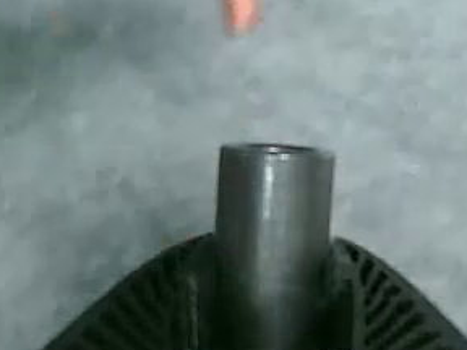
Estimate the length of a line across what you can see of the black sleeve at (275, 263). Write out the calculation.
Physical size ≈ 1.9 cm
Edges: (216, 259), (331, 268)
Apparent size = sqrt((331 - 216)^2 + (268 - 259)^2) = 115 px
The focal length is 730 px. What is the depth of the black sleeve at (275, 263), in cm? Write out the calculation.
Distance = focal length * physical size / apparent size = 730 * 1.9 / 115 = 12.1 cm
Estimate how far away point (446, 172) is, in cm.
31.5
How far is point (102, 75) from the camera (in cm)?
31.5
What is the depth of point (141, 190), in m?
0.27
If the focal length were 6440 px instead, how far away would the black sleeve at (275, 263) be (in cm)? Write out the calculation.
Distance = focal length * physical size / apparent size = 6440 * 1.9 / 115 = 106.4 cm
